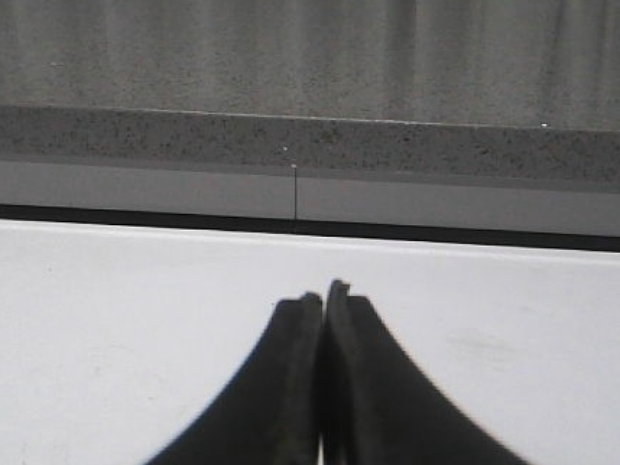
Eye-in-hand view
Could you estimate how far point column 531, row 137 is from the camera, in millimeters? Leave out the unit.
490
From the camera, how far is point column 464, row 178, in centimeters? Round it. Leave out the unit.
51
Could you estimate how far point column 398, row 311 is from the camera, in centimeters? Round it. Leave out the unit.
46
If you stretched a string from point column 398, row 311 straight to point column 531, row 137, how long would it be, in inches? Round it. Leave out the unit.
6
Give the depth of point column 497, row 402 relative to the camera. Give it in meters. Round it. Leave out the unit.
0.39
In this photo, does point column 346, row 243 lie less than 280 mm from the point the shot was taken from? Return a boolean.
false
